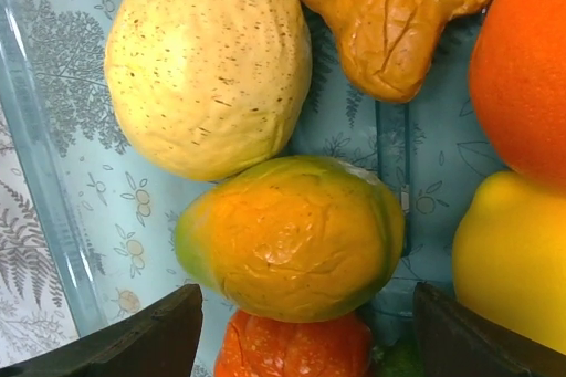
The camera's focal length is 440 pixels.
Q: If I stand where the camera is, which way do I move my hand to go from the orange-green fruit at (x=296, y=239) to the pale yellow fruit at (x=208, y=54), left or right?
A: left
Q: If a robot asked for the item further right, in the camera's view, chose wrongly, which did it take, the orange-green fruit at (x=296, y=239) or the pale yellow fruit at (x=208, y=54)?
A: the pale yellow fruit
